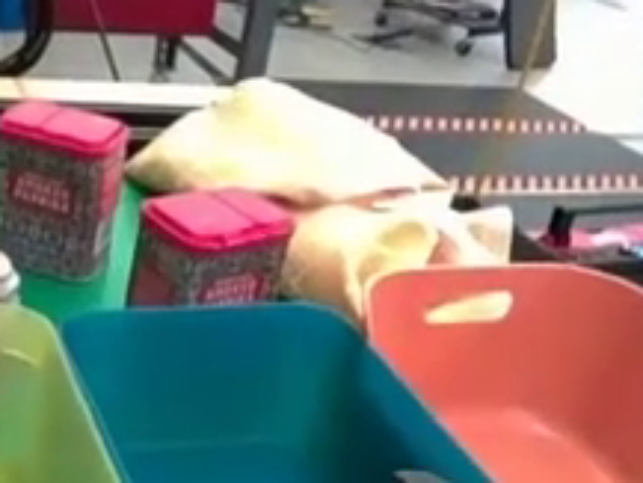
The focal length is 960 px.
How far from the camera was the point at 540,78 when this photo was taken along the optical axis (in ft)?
13.35

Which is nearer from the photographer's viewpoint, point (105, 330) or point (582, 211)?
point (105, 330)

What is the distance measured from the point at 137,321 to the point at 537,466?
198 mm

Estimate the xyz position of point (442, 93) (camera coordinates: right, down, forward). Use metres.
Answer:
(0.413, -0.532, 3.802)

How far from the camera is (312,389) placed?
0.40 metres

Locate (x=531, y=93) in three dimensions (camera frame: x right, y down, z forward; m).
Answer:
(0.751, -0.543, 3.980)

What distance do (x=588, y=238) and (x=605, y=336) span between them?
1509 millimetres

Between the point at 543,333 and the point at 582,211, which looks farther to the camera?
the point at 582,211

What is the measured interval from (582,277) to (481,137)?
3.04m

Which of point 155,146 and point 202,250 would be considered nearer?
point 202,250

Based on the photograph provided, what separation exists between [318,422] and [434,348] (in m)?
0.07

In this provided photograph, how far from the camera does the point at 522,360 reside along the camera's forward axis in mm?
469

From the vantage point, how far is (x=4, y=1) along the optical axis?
1.65m

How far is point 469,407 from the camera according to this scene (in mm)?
466

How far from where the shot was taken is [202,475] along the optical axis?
386 millimetres

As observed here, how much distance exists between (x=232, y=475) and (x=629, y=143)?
3529mm

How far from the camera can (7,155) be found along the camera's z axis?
480 mm

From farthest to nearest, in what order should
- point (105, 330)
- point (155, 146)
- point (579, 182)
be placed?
point (579, 182), point (155, 146), point (105, 330)

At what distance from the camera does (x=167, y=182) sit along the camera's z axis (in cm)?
60.6

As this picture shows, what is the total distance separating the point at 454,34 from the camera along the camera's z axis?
440.1cm

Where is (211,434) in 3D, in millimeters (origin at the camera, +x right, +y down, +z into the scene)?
(-46, 80, 400)

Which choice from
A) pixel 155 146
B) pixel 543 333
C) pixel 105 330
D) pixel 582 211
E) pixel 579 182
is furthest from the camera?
pixel 579 182

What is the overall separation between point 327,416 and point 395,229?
15.1 centimetres
